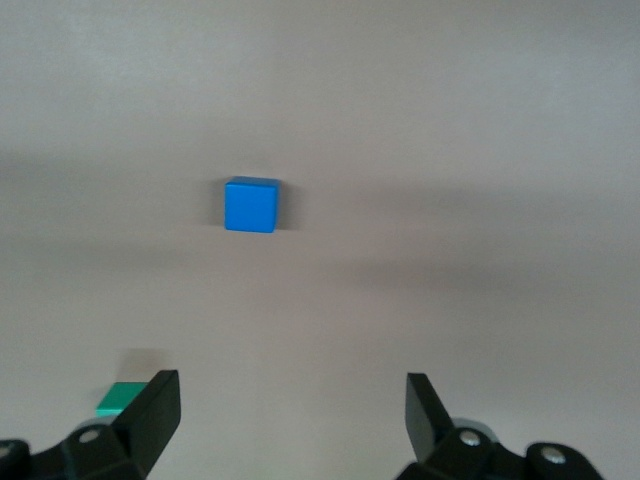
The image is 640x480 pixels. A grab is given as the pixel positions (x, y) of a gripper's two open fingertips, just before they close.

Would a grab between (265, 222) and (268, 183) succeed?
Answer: No

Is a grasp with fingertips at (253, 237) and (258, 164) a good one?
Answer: Yes

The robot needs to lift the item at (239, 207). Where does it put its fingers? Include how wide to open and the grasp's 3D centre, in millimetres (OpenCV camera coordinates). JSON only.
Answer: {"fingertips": [[220, 199], [288, 204]], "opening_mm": 74, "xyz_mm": [-74, -43, 424]}

